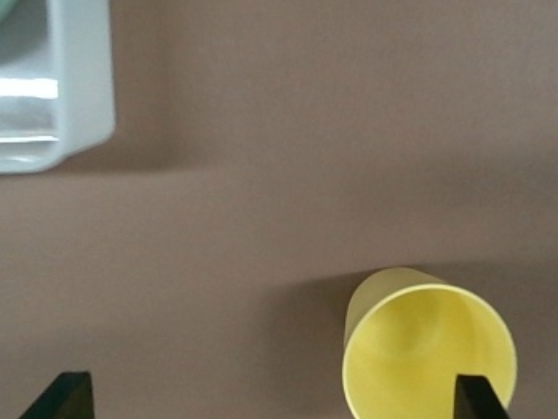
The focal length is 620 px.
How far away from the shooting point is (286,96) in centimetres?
33.5

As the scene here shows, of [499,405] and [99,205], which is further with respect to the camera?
[99,205]

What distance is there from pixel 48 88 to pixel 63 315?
0.411 feet

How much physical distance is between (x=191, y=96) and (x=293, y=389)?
0.174 m

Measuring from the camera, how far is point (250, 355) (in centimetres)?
35.5

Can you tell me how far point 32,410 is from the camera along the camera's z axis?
5.32 inches

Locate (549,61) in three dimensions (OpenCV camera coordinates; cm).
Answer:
(14.9, -8.2, 33.0)

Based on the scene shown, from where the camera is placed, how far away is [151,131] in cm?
33.9

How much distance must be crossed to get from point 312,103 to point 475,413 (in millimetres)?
230

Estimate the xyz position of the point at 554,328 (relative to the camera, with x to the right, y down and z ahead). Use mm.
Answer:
(158, 68, 351)

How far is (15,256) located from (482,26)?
0.286 meters

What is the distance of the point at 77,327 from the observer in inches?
13.93

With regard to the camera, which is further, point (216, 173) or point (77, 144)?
point (216, 173)

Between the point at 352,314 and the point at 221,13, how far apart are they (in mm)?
173

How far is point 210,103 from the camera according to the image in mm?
336

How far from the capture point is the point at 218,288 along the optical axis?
350mm

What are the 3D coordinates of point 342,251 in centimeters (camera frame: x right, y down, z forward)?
(3.6, 2.3, 34.6)

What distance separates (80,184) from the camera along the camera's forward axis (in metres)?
0.344

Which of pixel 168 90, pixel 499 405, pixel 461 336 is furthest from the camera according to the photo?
pixel 168 90

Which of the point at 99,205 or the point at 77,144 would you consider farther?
the point at 99,205

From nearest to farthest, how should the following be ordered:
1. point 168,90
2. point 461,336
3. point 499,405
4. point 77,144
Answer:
point 499,405 → point 77,144 → point 461,336 → point 168,90

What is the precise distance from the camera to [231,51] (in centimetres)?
33.3

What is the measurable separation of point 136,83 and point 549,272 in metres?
0.253
